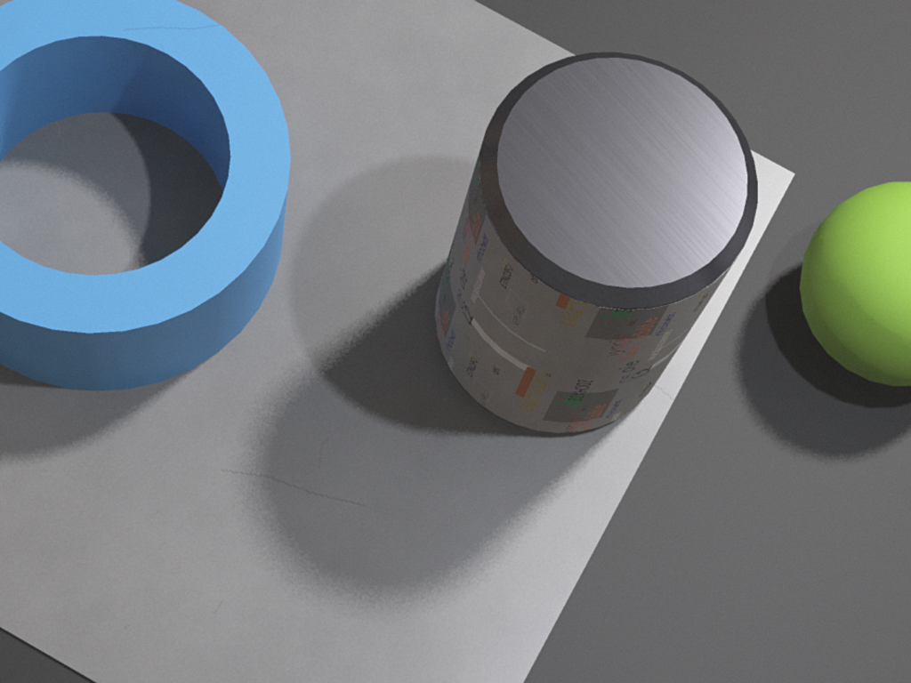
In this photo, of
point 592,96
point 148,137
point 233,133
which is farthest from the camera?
point 148,137

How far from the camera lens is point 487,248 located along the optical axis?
0.51 meters

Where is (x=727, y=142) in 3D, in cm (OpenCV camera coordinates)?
(7.1, -5.2, 51.0)

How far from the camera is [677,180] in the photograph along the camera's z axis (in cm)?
50.4

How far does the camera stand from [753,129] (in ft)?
2.10

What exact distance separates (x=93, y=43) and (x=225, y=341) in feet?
0.32

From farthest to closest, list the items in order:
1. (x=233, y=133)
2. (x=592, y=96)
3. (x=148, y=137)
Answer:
(x=148, y=137), (x=233, y=133), (x=592, y=96)

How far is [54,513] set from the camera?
56.5 centimetres

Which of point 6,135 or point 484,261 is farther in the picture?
point 6,135

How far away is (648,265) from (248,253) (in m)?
0.12

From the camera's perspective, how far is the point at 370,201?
613 mm

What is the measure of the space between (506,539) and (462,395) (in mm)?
47

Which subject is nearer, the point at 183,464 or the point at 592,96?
the point at 592,96

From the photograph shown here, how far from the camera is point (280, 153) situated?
0.56m

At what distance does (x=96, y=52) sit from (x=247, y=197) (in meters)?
0.07

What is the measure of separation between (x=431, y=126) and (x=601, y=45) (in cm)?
6.6

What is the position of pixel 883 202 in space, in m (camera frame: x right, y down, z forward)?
(0.127, -0.041, 0.577)

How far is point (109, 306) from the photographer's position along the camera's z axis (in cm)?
53.8

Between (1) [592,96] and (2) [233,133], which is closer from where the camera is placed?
(1) [592,96]

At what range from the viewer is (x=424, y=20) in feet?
2.09

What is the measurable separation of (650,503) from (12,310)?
19.8 cm

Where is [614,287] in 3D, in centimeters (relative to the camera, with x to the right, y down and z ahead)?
(4.0, -1.4, 49.1)

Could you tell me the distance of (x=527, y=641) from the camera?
56.8 centimetres
